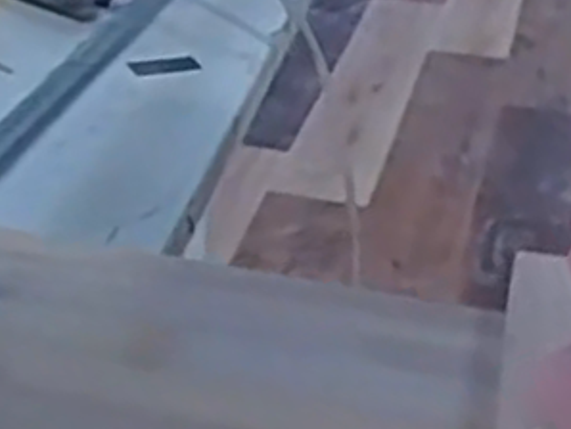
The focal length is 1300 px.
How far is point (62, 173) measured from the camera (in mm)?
941

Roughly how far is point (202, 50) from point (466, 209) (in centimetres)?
135.7

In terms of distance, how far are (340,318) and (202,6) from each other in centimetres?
61.4

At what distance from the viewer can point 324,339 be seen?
2.052ft

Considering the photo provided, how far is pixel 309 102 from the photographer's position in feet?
8.962

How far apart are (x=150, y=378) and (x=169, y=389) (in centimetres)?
1.3

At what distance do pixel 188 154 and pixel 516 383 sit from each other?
0.454 metres

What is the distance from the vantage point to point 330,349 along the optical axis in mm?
620

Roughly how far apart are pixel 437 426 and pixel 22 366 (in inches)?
7.26

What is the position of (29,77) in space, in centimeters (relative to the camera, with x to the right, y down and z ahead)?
(-21.7, -11.6, 109.0)

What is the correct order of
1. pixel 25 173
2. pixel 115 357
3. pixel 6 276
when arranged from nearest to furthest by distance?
1. pixel 115 357
2. pixel 6 276
3. pixel 25 173

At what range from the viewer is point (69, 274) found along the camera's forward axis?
26.06 inches

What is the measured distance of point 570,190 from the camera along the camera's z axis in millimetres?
2560

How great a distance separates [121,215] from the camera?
89.6 cm

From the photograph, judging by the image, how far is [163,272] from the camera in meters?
0.671

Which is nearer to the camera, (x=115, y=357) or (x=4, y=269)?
(x=115, y=357)

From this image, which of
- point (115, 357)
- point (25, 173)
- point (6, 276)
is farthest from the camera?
point (25, 173)

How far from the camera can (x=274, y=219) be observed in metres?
2.305

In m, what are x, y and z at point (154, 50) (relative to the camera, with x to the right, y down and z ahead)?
(-0.116, -0.144, 1.135)

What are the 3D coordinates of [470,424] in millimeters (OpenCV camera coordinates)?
(80, 91, 565)

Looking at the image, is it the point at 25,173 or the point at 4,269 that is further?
the point at 25,173

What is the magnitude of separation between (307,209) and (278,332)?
5.650ft
